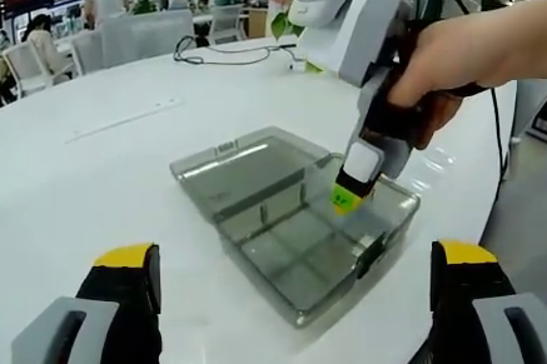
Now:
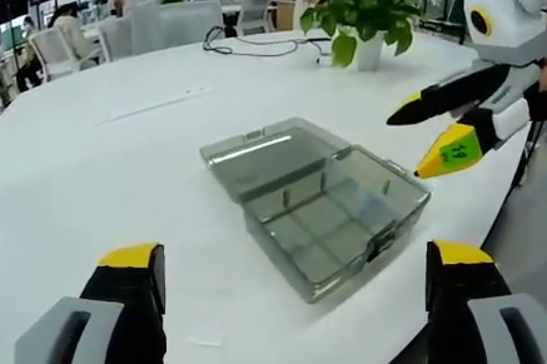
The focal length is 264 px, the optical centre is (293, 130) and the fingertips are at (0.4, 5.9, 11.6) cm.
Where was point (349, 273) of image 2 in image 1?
[338, 292]
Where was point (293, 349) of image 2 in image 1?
out of view
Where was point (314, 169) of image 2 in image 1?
[293, 181]
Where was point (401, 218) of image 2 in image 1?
[392, 228]
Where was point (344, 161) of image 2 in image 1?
[325, 170]
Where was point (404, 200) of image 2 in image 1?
[392, 208]
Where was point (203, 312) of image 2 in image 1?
[186, 343]
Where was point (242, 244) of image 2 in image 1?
[219, 267]
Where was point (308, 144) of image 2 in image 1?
[284, 154]
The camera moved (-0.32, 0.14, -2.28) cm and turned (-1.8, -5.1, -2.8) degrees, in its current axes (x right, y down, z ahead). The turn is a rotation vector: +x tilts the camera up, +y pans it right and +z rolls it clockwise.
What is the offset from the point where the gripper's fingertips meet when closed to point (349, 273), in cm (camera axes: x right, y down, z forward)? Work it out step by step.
In image 1: (338, 292)
Lens distortion: too large to triangulate
Estimated depth ≈ 19.6 cm
Right of the camera ≈ 4.8 cm
Down from the camera ≈ 12.1 cm
Offset = (right, down, depth) − fingertips = (4.8, 12.1, 19.6) − (0.4, 5.9, 11.6) = (4.4, 6.2, 8.0) cm
If I closed now, would that point be between the fingertips? no
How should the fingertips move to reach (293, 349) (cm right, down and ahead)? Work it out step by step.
In image 1: out of view, so can't triangulate
Estimated depth ≈ 15.3 cm
Right of the camera ≈ 0.0 cm
Down from the camera ≈ 17.1 cm
Offset = (right, down, depth) − fingertips = (0.0, 17.1, 15.3) − (0.4, 5.9, 11.6) = (-0.4, 11.2, 3.7) cm
If I closed now, would that point be between the fingertips? no
